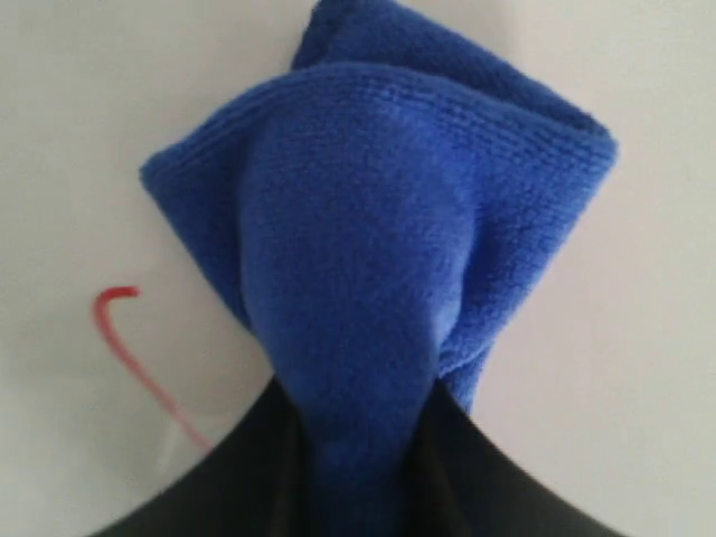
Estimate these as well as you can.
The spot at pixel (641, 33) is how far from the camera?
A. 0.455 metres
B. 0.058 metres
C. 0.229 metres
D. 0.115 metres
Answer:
D. 0.115 metres
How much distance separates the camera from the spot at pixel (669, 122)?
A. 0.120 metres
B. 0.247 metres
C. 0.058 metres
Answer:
A. 0.120 metres
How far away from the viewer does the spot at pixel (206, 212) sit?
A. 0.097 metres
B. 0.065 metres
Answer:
A. 0.097 metres
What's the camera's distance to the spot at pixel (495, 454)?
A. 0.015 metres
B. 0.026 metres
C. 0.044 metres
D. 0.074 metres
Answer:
D. 0.074 metres
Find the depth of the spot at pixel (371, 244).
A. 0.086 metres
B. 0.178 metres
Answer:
A. 0.086 metres
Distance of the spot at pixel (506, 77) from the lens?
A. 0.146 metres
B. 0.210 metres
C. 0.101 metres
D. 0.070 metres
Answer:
C. 0.101 metres
